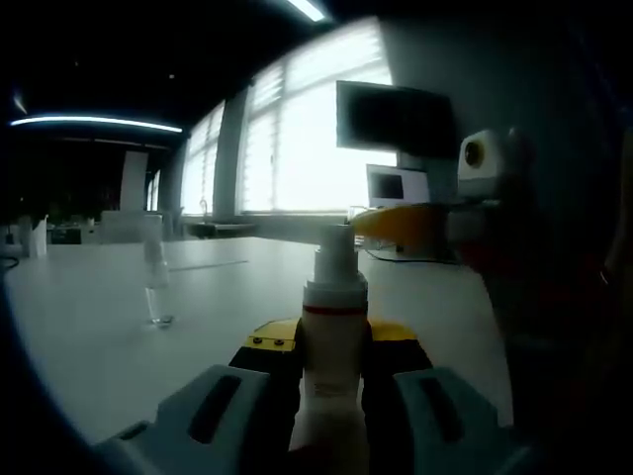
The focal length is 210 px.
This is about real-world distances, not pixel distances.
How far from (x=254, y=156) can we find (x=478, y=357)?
7.564 feet

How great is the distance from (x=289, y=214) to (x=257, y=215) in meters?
0.411

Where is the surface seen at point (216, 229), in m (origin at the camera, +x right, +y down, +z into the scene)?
(-0.892, -0.010, 1.605)

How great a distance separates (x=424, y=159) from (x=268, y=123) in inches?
64.35

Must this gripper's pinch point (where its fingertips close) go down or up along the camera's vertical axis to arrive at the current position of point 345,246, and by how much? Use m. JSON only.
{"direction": "up", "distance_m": 0.044}

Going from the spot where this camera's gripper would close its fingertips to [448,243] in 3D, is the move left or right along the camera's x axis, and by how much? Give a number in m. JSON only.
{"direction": "right", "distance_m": 0.089}

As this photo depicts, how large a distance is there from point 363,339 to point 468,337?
0.502 ft

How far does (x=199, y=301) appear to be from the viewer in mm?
250

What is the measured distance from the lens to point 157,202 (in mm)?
4331

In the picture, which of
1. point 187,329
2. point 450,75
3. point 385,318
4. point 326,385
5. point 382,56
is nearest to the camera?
point 326,385

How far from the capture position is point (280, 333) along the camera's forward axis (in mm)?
88

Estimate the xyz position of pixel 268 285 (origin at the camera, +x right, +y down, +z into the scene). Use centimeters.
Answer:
(-9.5, 9.8, 35.5)

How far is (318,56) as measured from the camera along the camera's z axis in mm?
1532

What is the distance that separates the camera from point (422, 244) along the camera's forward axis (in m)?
0.130

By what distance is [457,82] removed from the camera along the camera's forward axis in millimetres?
802

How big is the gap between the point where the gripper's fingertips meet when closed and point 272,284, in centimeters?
25.6

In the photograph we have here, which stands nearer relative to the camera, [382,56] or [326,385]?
[326,385]

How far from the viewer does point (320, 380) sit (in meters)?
0.087

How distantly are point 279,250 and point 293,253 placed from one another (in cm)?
8.1

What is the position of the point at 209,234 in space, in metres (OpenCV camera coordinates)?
(-1.031, 0.034, 1.717)

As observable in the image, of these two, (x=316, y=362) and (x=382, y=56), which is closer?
(x=316, y=362)

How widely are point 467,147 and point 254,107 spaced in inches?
102.37

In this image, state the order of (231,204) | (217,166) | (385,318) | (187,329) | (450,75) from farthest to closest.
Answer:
(217,166) → (231,204) → (450,75) → (385,318) → (187,329)

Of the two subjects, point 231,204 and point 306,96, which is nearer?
point 306,96

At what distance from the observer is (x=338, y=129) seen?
84.9 cm

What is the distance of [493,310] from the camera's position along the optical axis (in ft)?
0.641

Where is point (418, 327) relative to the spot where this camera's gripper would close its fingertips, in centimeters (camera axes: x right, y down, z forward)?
(10.9, 5.6, 7.1)
